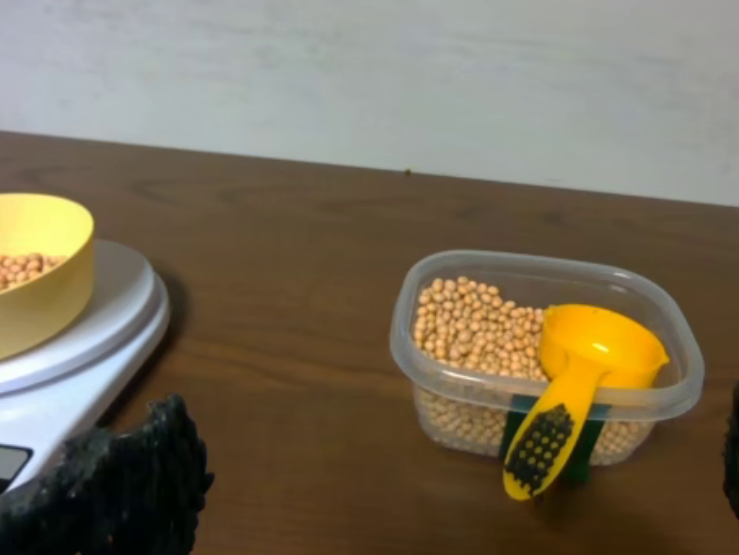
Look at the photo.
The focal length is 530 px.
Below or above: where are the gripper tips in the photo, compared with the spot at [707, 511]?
above

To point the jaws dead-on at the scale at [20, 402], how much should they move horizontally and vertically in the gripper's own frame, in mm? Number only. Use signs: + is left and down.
(+218, +104)

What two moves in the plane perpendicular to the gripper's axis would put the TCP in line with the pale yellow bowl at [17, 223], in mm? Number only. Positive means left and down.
(+266, +41)

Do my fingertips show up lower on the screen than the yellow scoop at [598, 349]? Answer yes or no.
yes

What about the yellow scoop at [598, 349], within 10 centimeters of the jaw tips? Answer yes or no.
no

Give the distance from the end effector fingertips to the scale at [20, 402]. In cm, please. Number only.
27.8

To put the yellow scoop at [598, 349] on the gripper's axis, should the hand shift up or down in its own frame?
down

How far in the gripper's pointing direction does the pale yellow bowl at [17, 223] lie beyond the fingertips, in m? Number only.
0.225

